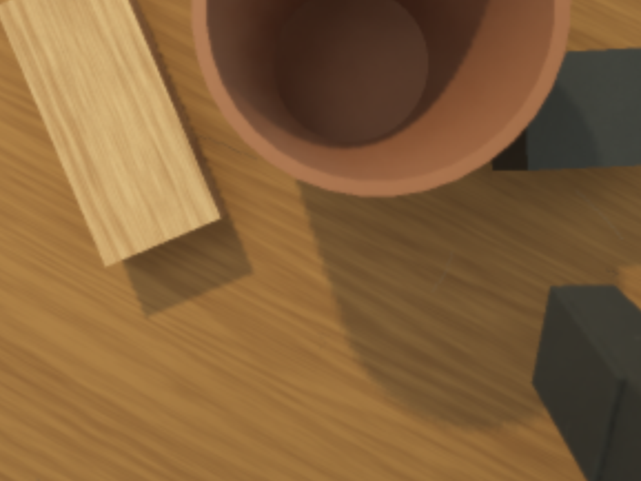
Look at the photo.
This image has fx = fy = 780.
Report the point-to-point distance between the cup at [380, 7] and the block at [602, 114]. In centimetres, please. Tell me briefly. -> Around 7.1cm.
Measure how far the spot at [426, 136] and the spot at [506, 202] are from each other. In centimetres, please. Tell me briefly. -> It's about 5.6cm.
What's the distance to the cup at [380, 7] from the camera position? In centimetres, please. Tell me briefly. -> Somewhere near 23.4cm.
